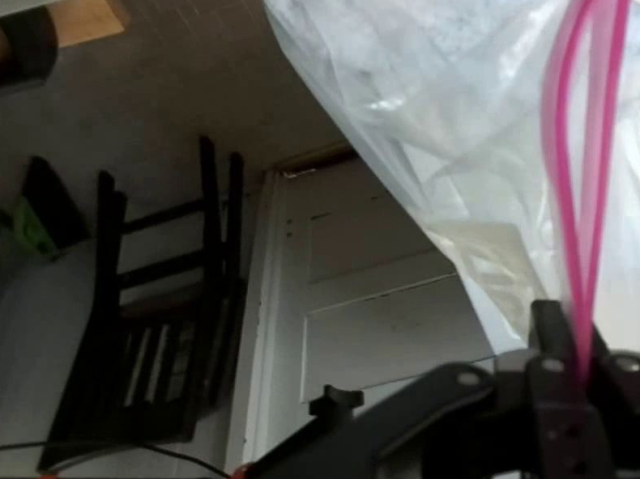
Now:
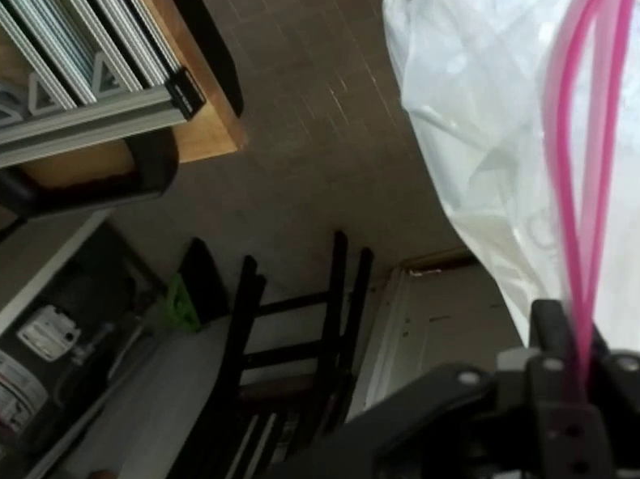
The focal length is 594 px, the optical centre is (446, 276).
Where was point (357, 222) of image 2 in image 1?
[222, 125]
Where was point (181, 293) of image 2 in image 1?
[29, 218]
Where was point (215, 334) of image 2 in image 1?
[77, 259]
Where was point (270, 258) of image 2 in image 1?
[127, 172]
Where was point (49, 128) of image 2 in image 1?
out of view
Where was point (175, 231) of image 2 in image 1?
[10, 151]
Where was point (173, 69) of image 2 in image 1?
out of view
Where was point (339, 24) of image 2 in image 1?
out of view
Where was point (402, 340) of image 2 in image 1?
[287, 240]
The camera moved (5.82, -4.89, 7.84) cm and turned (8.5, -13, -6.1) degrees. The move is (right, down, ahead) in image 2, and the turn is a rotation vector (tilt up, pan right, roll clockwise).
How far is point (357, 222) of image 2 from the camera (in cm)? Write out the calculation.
In image 1: (222, 125)
Lens distortion: small
Corrected for the turn = (222, 125) rotated by (-8.5, 13, 6.1) degrees = (381, 208)
Disparity in x = 381 − 357 = 24 px
Pixels from centre = 381 − 446 = -65 px
Depth = (focal length × move right − pixels from centre × move ahead) / disparity = (594 × 5.82 − (-65) × 7.84) / 24 = (3457.08 − (-509.6)) / 24 = 3966.68 / 24 = 165.3 cm
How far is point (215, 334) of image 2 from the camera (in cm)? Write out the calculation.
In image 1: (77, 259)
Lens distortion: small
Corrected for the turn = (77, 259) rotated by (-8.5, 13, 6.1) degrees = (242, 316)
Disparity in x = 242 − 215 = 27 px
Pixels from centre = 242 − 446 = -204 px
Depth = (focal length × move right − pixels from centre × move ahead) / disparity = (594 × 5.82 − (-204) × 7.84) / 27 = (3457.08 − (-1599.36)) / 27 = 5056.44 / 27 = 187.3 cm
